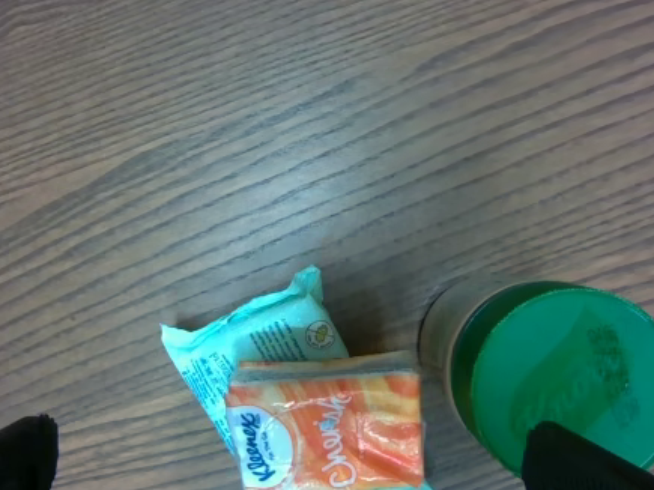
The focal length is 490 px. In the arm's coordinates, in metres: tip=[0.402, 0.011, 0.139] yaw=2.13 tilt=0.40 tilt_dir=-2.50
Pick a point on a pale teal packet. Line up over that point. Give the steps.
Pale teal packet: pixel (278, 329)
Going straight down, the gripper lands at: (303, 341)
Error right in the picture: about -0.011 m
Error up in the picture: about 0.006 m
Picture right, in the arm's axes = (cos(yaw), sin(yaw)) = (cos(2.13), sin(2.13)) = (-0.531, 0.848)
Picture up, in the arm's axes = (-sin(yaw), cos(yaw)) = (-0.848, -0.531)
Move = error right * picture right + error up * picture up = -0.011 * (-0.531, 0.848) + 0.006 * (-0.848, -0.531) = (0.001, -0.013) m
Goal = tip + move = (0.402, 0.011) + (0.001, -0.013) = (0.403, -0.002) m
Length of the move = sqrt(0.001^2 + (-0.013)^2) = 0.013 m
Lined up before moving (within 0.02 m)? 0.013 < 0.02, so yes
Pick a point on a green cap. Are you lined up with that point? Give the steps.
Green cap: pixel (576, 364)
Going straight down, the gripper lands at: (303, 341)
Error right in the picture: about 0.085 m
Error up in the picture: about 0.004 m
Picture right, in the arm's axes = (cos(yaw), sin(yaw)) = (cos(2.13), sin(2.13)) = (-0.531, 0.848)
Picture up, in the arm's axes = (-sin(yaw), cos(yaw)) = (-0.848, -0.531)
Move = error right * picture right + error up * picture up = 0.085 * (-0.531, 0.848) + 0.004 * (-0.848, -0.531) = (-0.049, 0.070) m
Goal = tip + move = (0.402, 0.011) + (-0.049, 0.070) = (0.353, 0.081) m
Length of the move = sqrt((-0.049)^2 + 0.070^2) = 0.085 m
Lined up (within 0.02 m)? 0.085 >= 0.02, so no
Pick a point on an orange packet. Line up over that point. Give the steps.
Orange packet: pixel (322, 415)
Going straight down, the gripper lands at: (303, 341)
Error right in the picture: about 0.008 m
Error up in the picture: about -0.021 m
Picture right, in the arm's axes = (cos(yaw), sin(yaw)) = (cos(2.13), sin(2.13)) = (-0.531, 0.848)
Picture up, in the arm's axes = (-sin(yaw), cos(yaw)) = (-0.848, -0.531)
Move = error right * picture right + error up * picture up = 0.008 * (-0.531, 0.848) + (-0.021) * (-0.848, -0.531) = (0.014, 0.018) m
Goal = tip + move = (0.402, 0.011) + (0.014, 0.018) = (0.416, 0.029) m
Length of the move = sqrt(0.014^2 + 0.018^2) = 0.023 m
Lined up before moving (within 0.02 m)? 0.023 >= 0.02, so no
